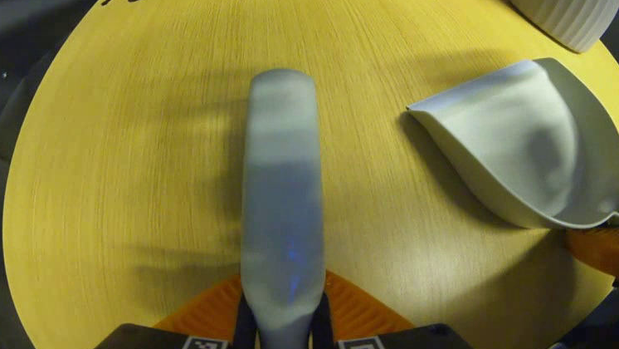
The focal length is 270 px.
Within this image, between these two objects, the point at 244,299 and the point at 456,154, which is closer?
the point at 244,299

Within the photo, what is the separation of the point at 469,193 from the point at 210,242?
0.649 feet

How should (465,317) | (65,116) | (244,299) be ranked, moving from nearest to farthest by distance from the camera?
(244,299) < (465,317) < (65,116)

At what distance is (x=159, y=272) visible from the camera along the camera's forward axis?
0.166 metres

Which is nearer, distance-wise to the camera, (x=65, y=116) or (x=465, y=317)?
(x=465, y=317)

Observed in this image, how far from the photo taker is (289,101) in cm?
13.2

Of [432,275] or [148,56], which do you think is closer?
[432,275]

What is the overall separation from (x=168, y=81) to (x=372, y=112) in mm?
192

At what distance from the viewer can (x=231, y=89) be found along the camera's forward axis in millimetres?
212

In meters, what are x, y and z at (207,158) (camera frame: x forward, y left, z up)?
(0.194, 0.078, 0.013)

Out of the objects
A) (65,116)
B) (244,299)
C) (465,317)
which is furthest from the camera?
(65,116)

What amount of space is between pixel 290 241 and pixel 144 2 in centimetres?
43.5

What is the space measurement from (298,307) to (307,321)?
1.0 centimetres

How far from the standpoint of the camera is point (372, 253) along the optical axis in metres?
0.170

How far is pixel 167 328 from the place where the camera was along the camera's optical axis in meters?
0.076

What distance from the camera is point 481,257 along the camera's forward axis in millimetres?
165

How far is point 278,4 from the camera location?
9.64 inches

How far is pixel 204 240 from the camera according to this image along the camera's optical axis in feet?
0.573

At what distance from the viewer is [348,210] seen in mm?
180

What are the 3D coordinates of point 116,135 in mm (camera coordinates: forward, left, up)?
(201, 182, 39)

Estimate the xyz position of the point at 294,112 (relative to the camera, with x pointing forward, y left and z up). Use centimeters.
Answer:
(13.1, 0.7, 3.5)

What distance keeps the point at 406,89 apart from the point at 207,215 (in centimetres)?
19.7

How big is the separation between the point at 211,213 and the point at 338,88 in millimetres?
150
